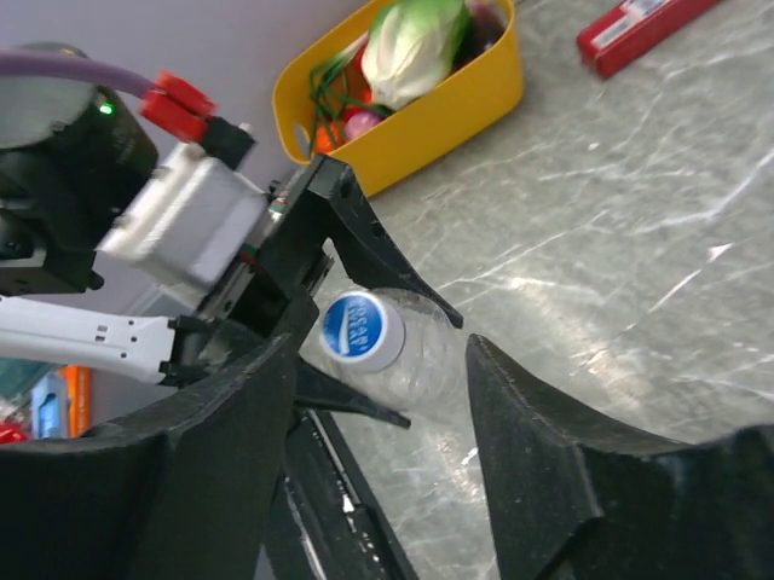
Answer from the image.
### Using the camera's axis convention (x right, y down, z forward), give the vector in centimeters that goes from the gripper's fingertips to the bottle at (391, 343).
(0.3, 0.4, 3.8)

